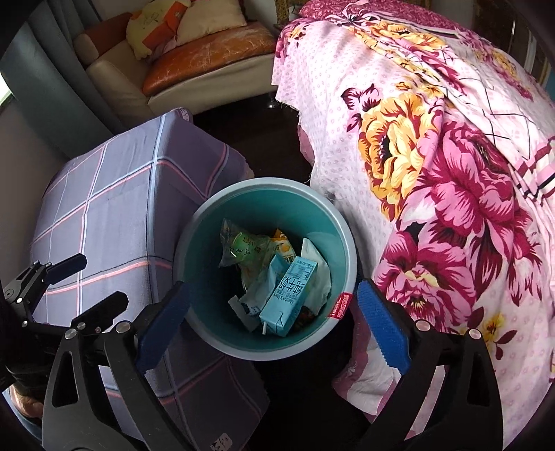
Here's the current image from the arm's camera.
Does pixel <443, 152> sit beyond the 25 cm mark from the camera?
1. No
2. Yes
1. No
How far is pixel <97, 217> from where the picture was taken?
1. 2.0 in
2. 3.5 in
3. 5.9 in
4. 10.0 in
4. 10.0 in
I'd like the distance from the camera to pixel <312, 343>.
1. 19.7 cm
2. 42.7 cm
1. 19.7 cm
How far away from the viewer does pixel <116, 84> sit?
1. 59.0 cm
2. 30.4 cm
1. 59.0 cm
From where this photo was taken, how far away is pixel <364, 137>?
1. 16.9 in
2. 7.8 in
2. 7.8 in
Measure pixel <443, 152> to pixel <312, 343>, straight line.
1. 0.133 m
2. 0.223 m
2. 0.223 m
